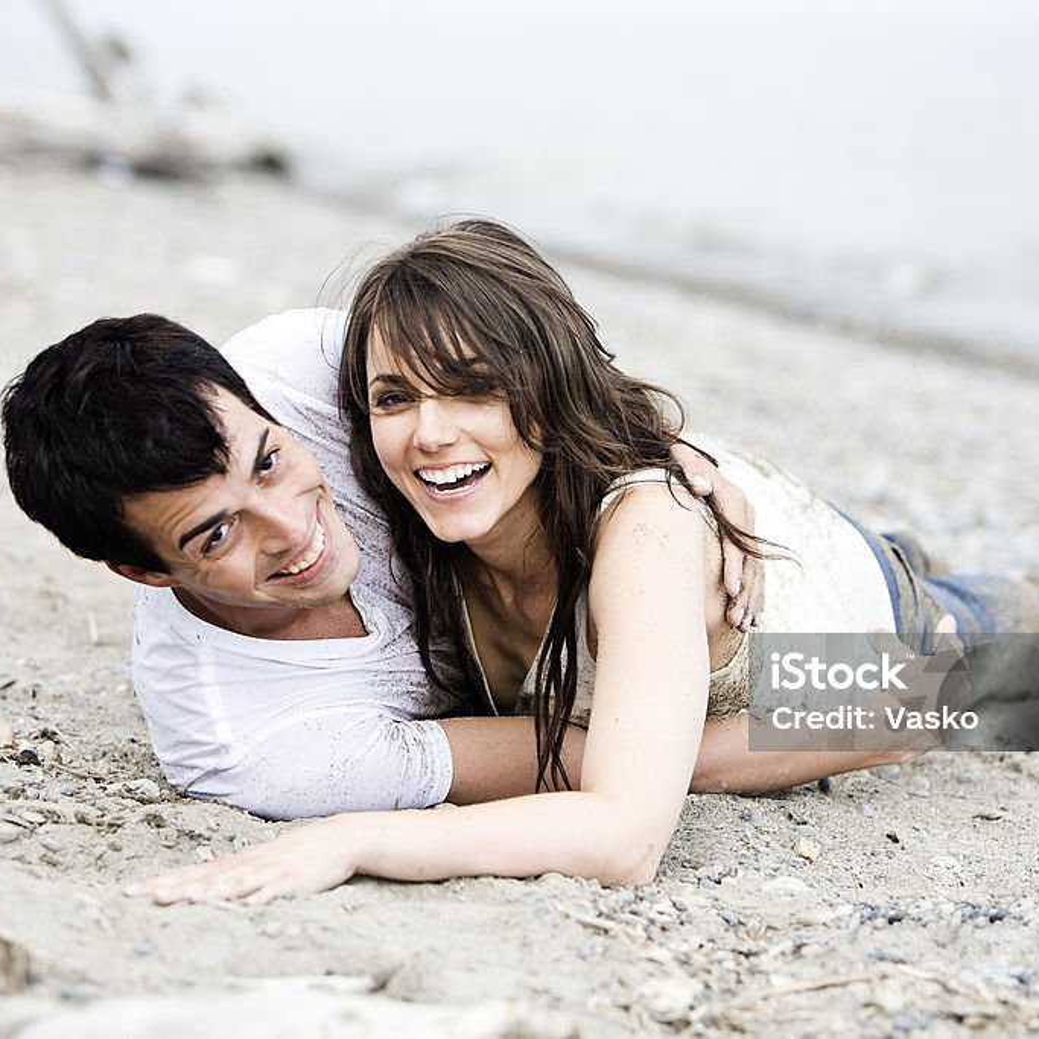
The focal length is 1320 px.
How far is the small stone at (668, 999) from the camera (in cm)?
266.2
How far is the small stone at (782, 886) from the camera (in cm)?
330.9
